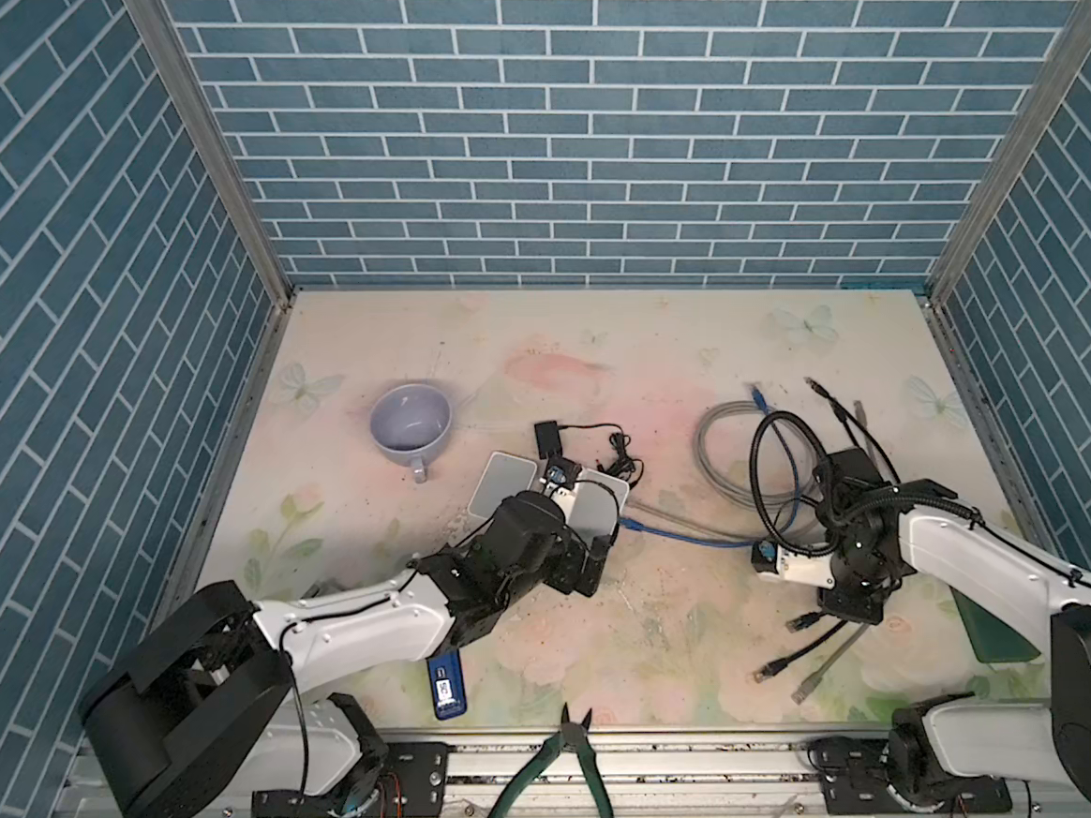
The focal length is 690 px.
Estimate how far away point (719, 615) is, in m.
0.87
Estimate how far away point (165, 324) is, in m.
0.94
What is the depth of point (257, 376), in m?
1.18
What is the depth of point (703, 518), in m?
0.96
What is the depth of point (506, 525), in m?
0.66
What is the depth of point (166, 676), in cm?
44.2
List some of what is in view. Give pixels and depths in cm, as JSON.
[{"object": "lavender ceramic cup", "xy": [410, 423], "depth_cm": 103.4}]
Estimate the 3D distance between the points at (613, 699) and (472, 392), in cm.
49.5
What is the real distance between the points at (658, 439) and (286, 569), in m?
0.54
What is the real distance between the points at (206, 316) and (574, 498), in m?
0.66
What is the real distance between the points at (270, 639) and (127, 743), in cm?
9.3
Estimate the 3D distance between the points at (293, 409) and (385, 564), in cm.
31.5
